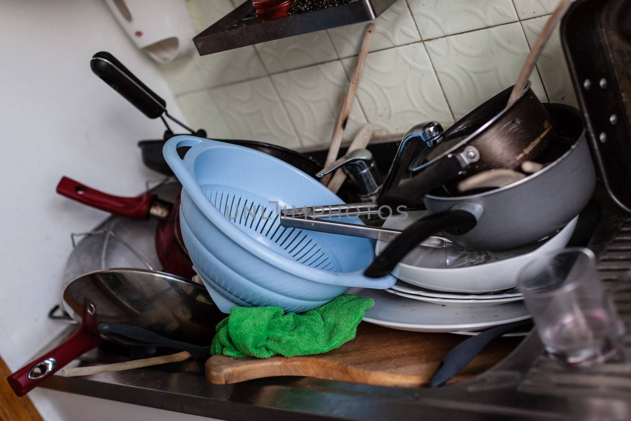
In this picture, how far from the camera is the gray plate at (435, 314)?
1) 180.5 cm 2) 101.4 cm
2
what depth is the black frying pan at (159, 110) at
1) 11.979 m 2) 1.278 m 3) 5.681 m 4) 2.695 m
2
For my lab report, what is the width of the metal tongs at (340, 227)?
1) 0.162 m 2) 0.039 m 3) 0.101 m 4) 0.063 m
2
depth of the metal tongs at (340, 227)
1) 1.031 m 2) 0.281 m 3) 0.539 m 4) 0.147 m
1
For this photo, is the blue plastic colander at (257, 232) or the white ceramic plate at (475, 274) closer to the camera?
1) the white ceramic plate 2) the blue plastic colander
1
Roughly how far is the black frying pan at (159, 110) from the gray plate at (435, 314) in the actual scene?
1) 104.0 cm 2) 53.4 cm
2
